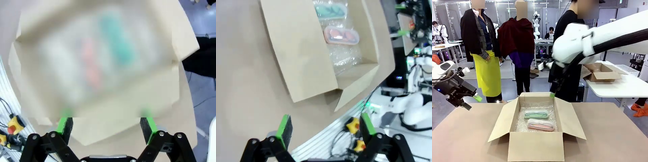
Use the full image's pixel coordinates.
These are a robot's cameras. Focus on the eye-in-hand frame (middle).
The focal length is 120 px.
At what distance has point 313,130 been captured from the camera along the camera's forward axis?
1.371ft

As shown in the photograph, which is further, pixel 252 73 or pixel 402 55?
pixel 402 55

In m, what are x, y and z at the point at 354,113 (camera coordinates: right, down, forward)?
(0.213, 0.210, 0.804)

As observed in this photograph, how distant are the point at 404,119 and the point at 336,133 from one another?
47.0cm

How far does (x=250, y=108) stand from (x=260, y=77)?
0.091m

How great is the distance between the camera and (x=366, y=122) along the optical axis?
0.377ft

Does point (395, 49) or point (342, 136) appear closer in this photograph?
point (342, 136)

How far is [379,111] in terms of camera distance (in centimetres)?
85.6

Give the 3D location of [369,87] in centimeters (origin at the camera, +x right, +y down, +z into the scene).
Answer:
(23.8, 2.3, 61.5)

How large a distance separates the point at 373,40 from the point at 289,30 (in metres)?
0.340

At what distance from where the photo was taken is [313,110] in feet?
1.359

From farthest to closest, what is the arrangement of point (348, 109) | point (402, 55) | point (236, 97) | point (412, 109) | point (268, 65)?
point (402, 55), point (412, 109), point (348, 109), point (268, 65), point (236, 97)

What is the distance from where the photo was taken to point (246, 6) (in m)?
0.246

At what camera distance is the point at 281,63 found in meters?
0.294

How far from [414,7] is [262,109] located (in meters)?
0.573

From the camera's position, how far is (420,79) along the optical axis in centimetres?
222.1

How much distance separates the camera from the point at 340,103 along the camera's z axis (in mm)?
390
